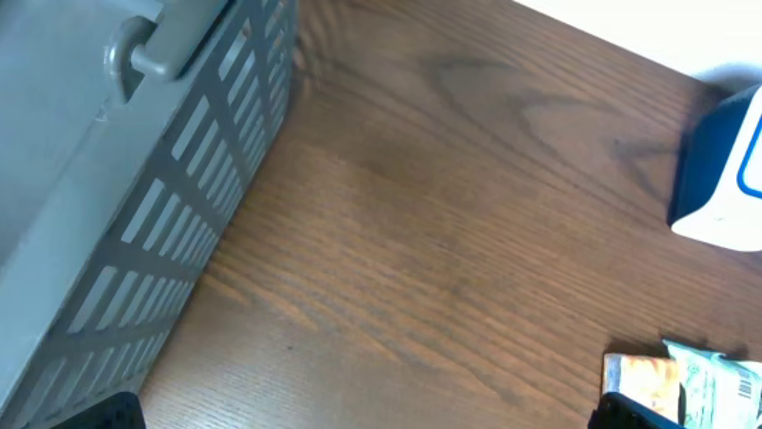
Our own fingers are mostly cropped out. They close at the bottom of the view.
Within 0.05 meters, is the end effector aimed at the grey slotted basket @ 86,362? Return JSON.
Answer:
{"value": false}
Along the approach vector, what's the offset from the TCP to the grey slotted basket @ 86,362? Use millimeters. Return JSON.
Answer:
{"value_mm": 77}
